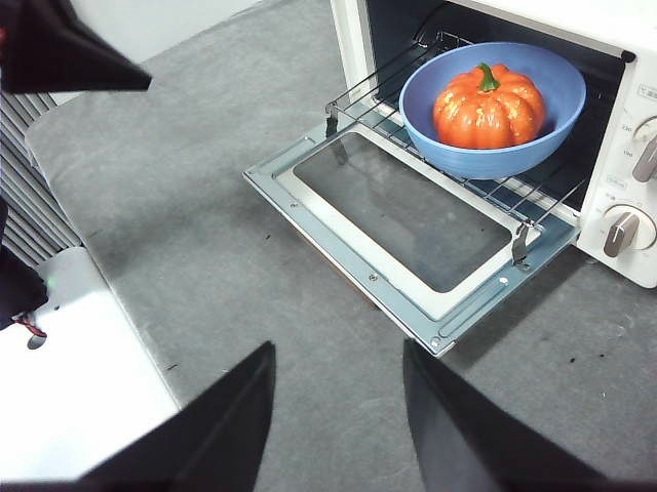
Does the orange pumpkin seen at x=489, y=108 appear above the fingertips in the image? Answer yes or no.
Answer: yes
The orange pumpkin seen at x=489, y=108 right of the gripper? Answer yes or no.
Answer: yes
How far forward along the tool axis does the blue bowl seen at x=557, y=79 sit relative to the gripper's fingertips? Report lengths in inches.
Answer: about 10.3 inches
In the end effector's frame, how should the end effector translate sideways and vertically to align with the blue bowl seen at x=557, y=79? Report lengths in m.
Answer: right: 0.164 meters, up: 0.062 meters
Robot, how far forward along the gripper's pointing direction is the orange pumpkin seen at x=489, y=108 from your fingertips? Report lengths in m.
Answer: about 0.245 meters
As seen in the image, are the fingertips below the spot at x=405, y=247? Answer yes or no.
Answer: yes
